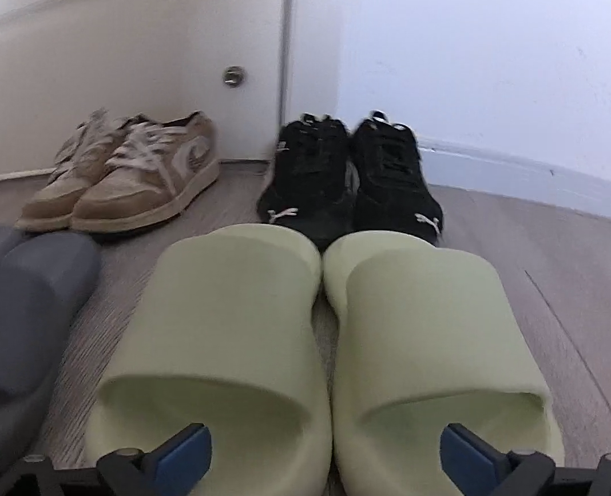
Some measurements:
[INFO] the spot at pixel (x=373, y=216) depth estimate: 15 in
[INFO] the spot at pixel (x=543, y=204) distance from viewpoint: 22 in
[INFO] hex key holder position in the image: not in this picture
